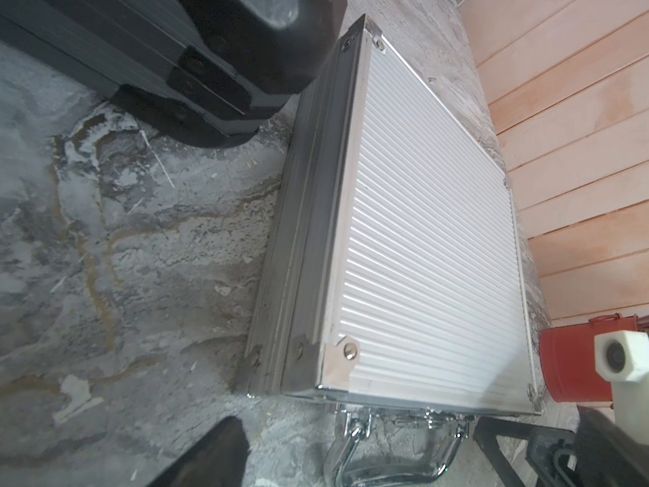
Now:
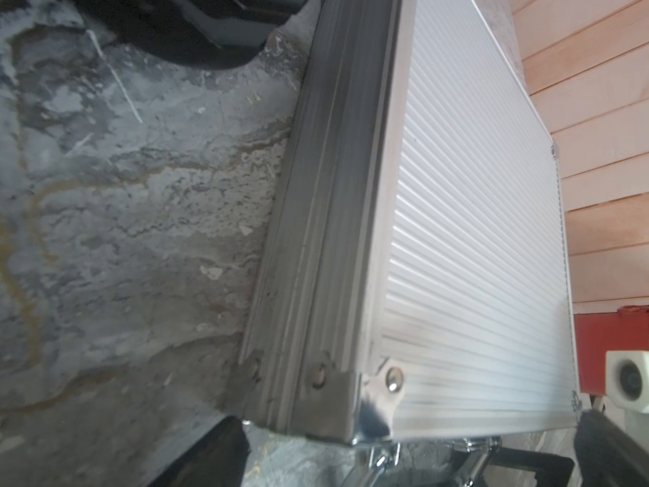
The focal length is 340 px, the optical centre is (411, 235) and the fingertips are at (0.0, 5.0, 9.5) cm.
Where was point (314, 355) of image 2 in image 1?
[295, 338]
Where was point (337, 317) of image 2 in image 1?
[311, 310]
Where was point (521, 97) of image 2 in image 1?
[469, 142]
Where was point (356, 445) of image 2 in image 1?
[327, 407]
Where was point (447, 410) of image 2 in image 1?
[399, 380]
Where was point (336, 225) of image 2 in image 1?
[309, 248]
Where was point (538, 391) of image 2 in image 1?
[485, 378]
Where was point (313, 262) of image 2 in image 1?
[294, 275]
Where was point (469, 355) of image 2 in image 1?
[420, 342]
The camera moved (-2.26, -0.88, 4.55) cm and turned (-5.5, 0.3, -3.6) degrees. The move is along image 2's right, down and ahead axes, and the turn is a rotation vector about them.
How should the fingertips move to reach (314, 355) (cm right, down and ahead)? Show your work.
In image 1: (295, 338)
Lens distortion: small
Corrected for the turn = (295, 338) rotated by (5.5, -0.3, 3.6) degrees = (291, 296)
Disparity in y = 296 - 355 = -59 px
Pixels from centre = 296 - 235 = 61 px
Depth = (focal length · move down - pixels from centre · move ahead) / disparity = (340 · (-0.88) - 61 · 4.55) / (-59) = (-299.2 - 277.55) / (-59) = -576.75 / (-59) = 9.8 cm
Right of the camera ≈ -2.8 cm
Down from the camera ≈ 3.2 cm
From the fingertips = (right, down, depth) - fingertips = (-2.8, 3.2, 9.8) - (0.0, 5.0, 9.5) = (-2.8, -1.8, 0.3) cm
If I closed now, would that point be between the fingertips? maybe
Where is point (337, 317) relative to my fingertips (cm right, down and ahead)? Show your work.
In image 1: (311, 310)
Lens distortion: small
Corrected for the turn = (311, 310) rotated by (5.5, -0.3, 3.6) degrees = (307, 270)
Disparity in y = 270 - 317 = -47 px
Pixels from centre = 270 - 235 = 35 px
Depth = (focal length · move down - pixels from centre · move ahead) / disparity = (340 · (-0.88) - 35 · 4.55) / (-47) = (-299.2 - 159.25) / (-47) = -458.45 / (-47) = 9.8 cm
Right of the camera ≈ -2.1 cm
Down from the camera ≈ 2.2 cm
From the fingertips = (right, down, depth) - fingertips = (-2.1, 2.2, 9.8) - (0.0, 5.0, 9.5) = (-2.1, -2.8, 0.3) cm
If I closed now, would that point be between the fingertips? no
